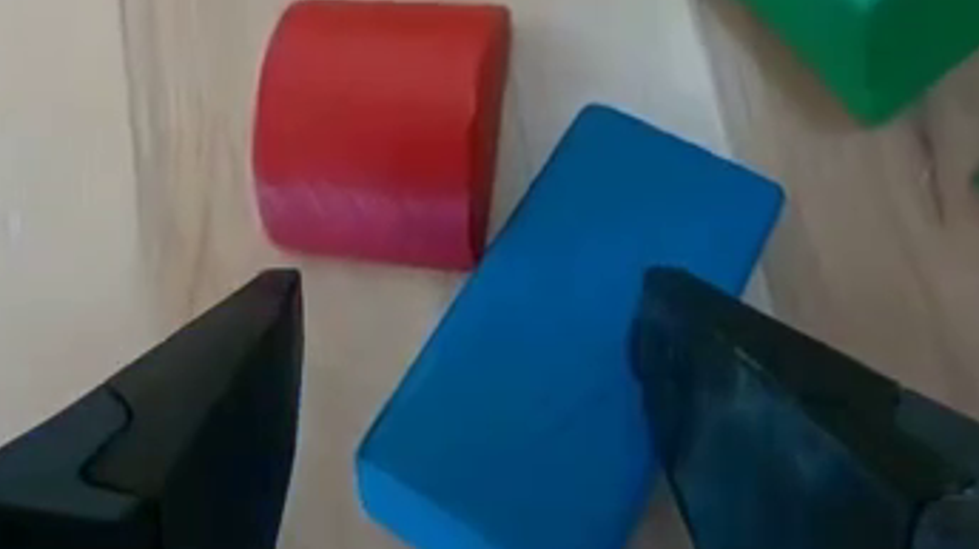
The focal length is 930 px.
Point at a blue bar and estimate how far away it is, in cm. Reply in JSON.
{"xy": [564, 359], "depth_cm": 11.2}
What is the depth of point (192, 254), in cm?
14.0
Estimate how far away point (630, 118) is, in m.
0.125
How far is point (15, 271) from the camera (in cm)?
14.5
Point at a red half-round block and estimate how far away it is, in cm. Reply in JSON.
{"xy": [379, 129], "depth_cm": 11.7}
